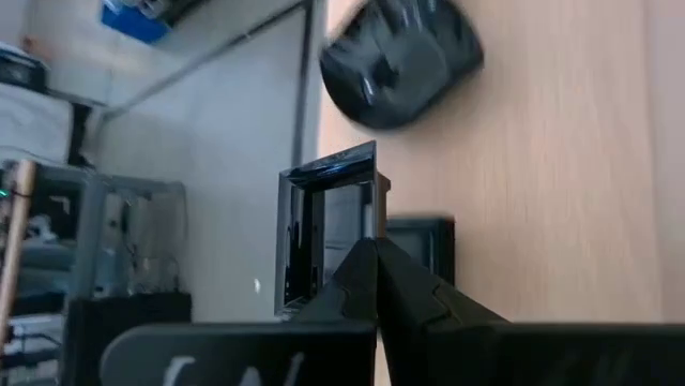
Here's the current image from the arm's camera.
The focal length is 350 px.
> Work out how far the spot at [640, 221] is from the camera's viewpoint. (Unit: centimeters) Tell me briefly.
The distance between the lens and the spot at [640, 221] is 13.9 centimeters.
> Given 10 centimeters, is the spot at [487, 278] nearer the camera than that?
no
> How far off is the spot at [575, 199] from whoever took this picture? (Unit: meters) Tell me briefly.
The spot at [575, 199] lies at roughly 0.154 meters from the camera.
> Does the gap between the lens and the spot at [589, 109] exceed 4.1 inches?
yes
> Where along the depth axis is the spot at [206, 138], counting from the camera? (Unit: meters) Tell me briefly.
The spot at [206, 138] sits 2.381 meters from the camera.
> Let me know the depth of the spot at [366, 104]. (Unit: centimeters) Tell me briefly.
The z-distance from the camera to the spot at [366, 104] is 20.4 centimeters.
